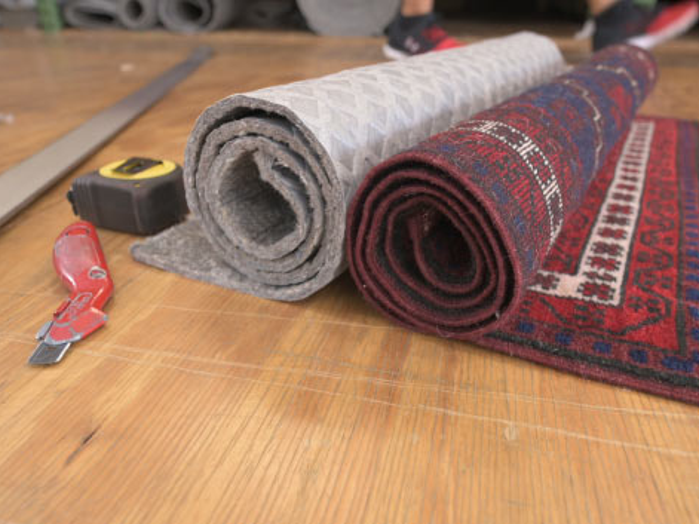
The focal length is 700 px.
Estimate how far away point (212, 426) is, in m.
0.397
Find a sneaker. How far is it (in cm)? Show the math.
Pixel: (416, 36)
Endpoints: (386, 40), (462, 43)
Size in pixels = √((462 - 386)² + (43 - 40)²) = 76 px
Physical size ≈ 14.3 cm
Distance = focal length · physical size / size in pixels = 700 · 14.3 / 76 = 131.7 cm
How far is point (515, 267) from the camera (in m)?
0.427
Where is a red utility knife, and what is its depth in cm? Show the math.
Pixel: (82, 293)
Endpoints: (58, 361), (92, 226)
Size in pixels = √((92 - 58)² + (361 - 226)²) = 139 px
Physical size ≈ 10.1 cm
Distance = focal length · physical size / size in pixels = 700 · 10.1 / 139 = 50.9 cm
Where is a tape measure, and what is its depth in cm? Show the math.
Pixel: (131, 196)
Endpoints: (66, 196), (184, 195)
Size in pixels = √((184 - 66)² + (196 - 195)²) = 118 px
Physical size ≈ 10.3 cm
Distance = focal length · physical size / size in pixels = 700 · 10.3 / 118 = 61.1 cm
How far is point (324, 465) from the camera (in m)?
0.375
